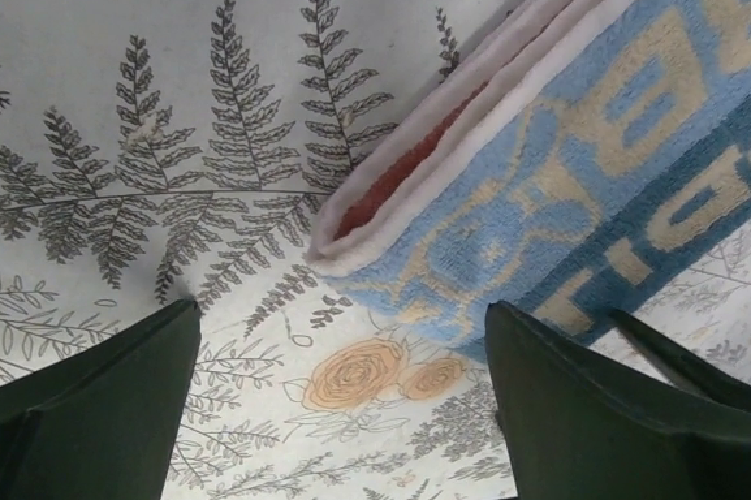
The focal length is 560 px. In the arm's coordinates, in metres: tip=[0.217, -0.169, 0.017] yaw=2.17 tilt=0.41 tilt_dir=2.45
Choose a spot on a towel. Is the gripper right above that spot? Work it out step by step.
Towel: at (682, 76)
Going straight down, the gripper lands at: (319, 271)
Gap right in the picture: about 0.093 m
Gap up in the picture: about 0.050 m
Picture right, in the arm's axes = (cos(yaw), sin(yaw)) = (cos(2.17), sin(2.17)) = (-0.564, 0.826)
Picture up, in the arm's axes = (-sin(yaw), cos(yaw)) = (-0.826, -0.564)
Move = gap right * picture right + gap up * picture up = 0.093 * (-0.564, 0.826) + 0.050 * (-0.826, -0.564) = (-0.094, 0.049) m
Goal = tip + move = (0.217, -0.169) + (-0.094, 0.049) = (0.123, -0.120) m
Length of the move = sqrt((-0.094)^2 + 0.049^2) = 0.106 m
Lined up (within 0.02 m)? 0.106 >= 0.02, so no
